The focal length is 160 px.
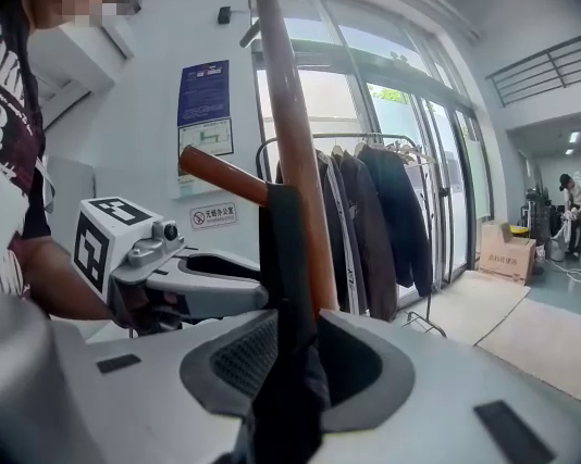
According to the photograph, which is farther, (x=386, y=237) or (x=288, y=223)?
(x=386, y=237)

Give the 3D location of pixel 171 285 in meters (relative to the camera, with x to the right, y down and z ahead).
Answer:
(-0.093, 0.041, 0.110)

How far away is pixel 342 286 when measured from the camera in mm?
581

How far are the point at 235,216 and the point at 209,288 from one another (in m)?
0.75

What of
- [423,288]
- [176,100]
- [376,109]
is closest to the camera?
[423,288]

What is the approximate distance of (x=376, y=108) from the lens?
48.57 inches

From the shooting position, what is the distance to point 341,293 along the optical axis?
1.938 ft

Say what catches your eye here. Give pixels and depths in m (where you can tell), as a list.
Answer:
- peg (223,176): 0.101 m
- black strap (281,272)

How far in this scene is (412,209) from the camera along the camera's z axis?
58.4 centimetres

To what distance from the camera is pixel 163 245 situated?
5.75 inches

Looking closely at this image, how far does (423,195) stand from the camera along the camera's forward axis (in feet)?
2.95

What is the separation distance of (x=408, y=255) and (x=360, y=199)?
13.37 inches

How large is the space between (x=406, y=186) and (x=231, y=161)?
2.714 ft

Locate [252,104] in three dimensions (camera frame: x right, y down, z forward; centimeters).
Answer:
(-21.3, -69.7, 76.1)

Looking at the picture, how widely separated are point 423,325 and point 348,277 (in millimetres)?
1374

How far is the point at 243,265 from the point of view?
16.9cm

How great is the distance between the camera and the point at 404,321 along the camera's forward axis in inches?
49.87

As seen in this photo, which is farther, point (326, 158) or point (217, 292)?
point (326, 158)
